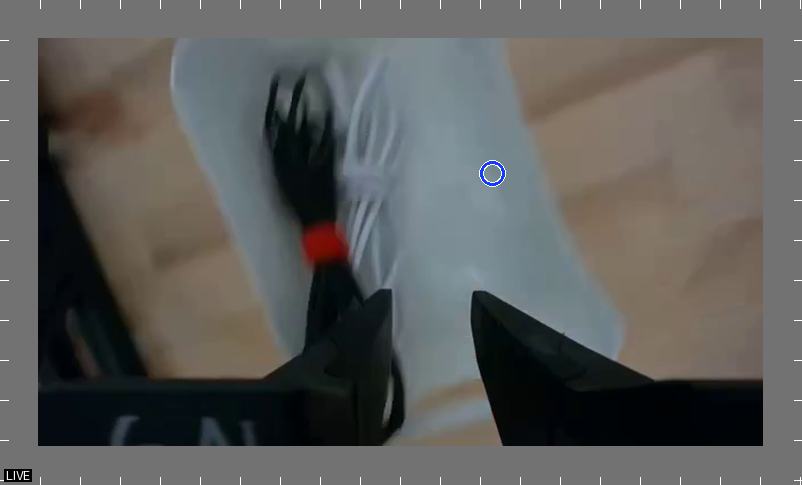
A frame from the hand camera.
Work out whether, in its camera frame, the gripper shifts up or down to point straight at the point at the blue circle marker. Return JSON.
{"answer": "up"}
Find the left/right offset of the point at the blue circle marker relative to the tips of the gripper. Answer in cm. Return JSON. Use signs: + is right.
{"right_cm": 4.2}
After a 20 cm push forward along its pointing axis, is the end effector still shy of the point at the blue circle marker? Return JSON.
{"answer": false}
